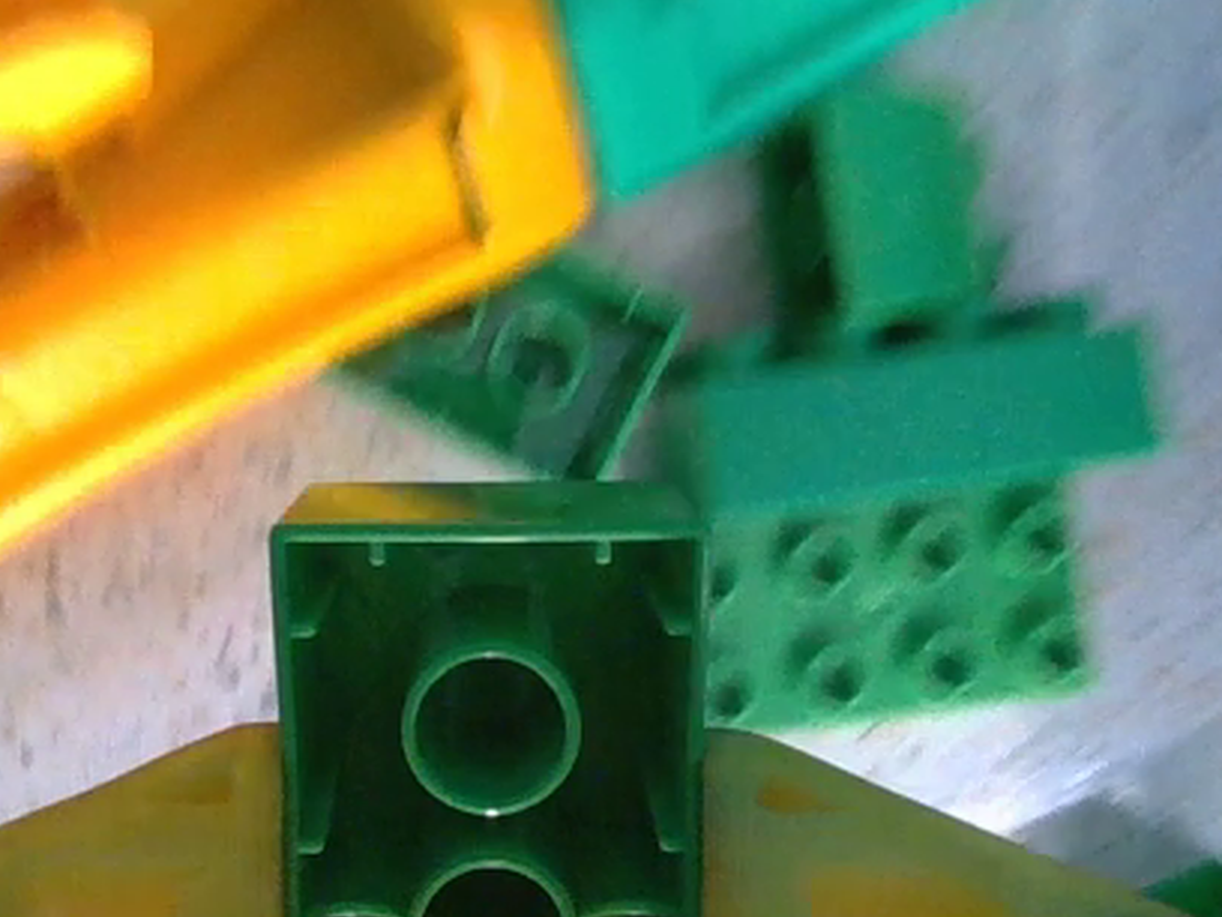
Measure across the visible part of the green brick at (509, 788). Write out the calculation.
True span ≈ 2.8 cm
Endpoints: (286, 788), (699, 788)
Span in pixels = 699 - 286 = 413 px
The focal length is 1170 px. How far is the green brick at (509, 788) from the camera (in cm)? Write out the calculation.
Depth = focal length × true span / span in pixels = 1170 × 2.8 / 413 = 7.9 cm
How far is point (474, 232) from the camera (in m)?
0.150
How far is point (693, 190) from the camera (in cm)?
18.8
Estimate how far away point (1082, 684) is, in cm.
16.7
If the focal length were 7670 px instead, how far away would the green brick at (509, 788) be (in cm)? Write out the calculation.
Depth = focal length × true span / span in pixels = 7670 × 2.8 / 413 = 52.0 cm
